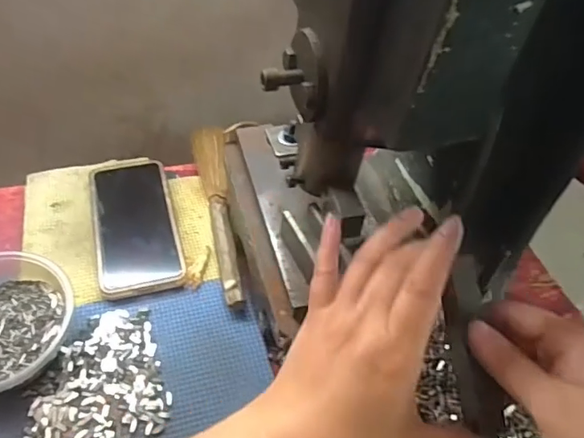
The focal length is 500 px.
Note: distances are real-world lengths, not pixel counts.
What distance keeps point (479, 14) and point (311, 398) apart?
0.658 ft

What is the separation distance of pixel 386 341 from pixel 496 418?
88 mm

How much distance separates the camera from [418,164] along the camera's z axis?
1.376 feet

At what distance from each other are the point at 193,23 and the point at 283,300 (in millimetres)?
360

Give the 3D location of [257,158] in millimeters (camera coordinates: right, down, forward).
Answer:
(-33, -55, 451)

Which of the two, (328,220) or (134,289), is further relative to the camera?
(134,289)

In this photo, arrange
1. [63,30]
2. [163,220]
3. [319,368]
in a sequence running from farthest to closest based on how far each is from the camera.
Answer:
[63,30] → [163,220] → [319,368]

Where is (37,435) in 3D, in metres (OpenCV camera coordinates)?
(-0.182, 0.154, 0.349)

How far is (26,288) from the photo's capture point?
396 millimetres

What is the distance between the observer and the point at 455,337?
0.31 metres

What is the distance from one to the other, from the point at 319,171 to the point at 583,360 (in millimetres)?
188

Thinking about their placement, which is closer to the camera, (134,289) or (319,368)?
(319,368)

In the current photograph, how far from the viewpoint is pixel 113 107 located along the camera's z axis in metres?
0.67

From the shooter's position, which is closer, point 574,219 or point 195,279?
point 195,279

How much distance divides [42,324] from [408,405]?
0.899 feet

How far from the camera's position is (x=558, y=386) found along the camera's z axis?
27.2cm

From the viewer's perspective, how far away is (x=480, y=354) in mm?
293

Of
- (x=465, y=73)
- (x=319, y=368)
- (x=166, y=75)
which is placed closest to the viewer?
(x=465, y=73)

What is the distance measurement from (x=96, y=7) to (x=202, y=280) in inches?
13.22

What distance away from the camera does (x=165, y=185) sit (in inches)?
19.92

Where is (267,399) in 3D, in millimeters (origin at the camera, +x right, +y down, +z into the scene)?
(-15, 100, 287)

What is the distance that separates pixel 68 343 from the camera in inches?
15.39

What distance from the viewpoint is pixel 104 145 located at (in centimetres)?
71.3
